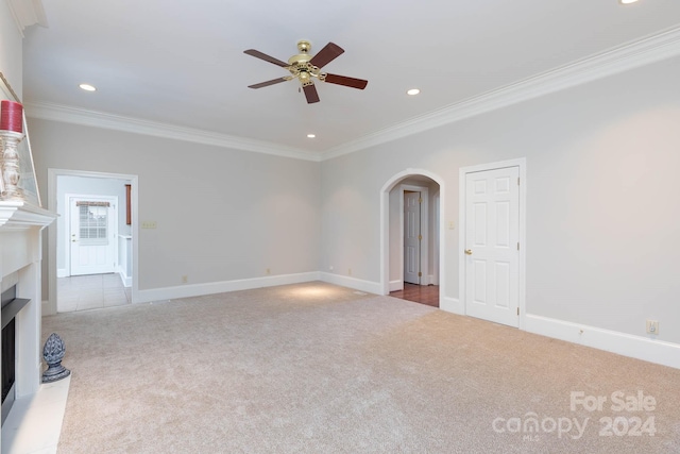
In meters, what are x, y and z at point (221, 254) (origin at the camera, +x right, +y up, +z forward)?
(-2.21, -0.52, 6.10)

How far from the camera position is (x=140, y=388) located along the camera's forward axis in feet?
8.39

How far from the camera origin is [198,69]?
351cm

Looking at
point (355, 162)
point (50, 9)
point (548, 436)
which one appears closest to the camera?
point (548, 436)

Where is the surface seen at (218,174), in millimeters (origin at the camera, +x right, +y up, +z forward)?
(-2252, 964, 6059)

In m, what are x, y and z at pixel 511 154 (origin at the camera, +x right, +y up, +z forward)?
(2.13, 0.90, 4.07)

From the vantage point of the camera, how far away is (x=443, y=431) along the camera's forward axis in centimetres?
203

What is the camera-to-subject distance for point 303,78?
2967mm

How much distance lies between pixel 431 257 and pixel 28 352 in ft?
21.4

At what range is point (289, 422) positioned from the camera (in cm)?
212

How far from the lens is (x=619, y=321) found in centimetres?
324

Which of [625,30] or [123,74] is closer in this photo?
[625,30]

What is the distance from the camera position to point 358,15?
2611 mm

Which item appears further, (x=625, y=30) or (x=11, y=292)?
(x=625, y=30)

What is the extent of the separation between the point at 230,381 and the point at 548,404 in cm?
240

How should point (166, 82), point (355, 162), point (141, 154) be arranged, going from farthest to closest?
point (355, 162)
point (141, 154)
point (166, 82)

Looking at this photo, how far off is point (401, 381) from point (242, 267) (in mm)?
4411

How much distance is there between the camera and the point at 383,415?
2191 mm

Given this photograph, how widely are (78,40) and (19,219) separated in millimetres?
2285

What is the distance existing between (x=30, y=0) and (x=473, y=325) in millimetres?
5186

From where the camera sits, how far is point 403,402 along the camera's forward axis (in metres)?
2.34

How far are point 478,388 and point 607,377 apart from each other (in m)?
1.16

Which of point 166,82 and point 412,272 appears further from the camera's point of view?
point 412,272
